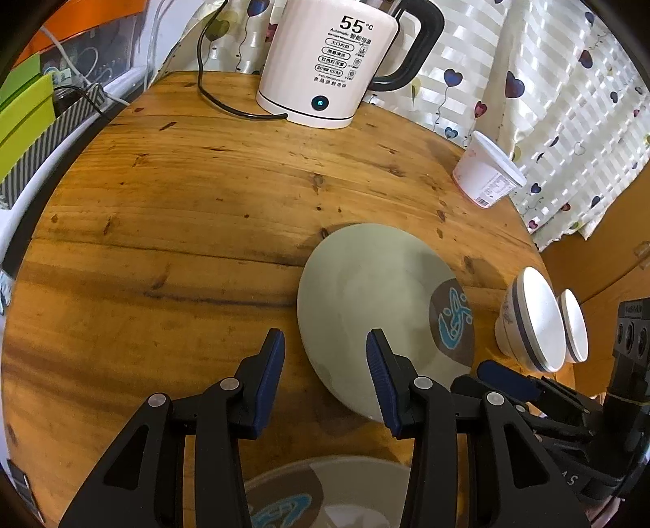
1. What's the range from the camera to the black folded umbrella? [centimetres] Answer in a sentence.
I don't see any black folded umbrella in this image.
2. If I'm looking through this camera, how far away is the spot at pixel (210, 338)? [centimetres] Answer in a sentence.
The spot at pixel (210, 338) lies at roughly 13.2 centimeters from the camera.
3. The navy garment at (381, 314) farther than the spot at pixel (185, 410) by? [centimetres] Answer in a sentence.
There isn't a navy garment in this view.
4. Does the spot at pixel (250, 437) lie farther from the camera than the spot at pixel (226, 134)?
No.
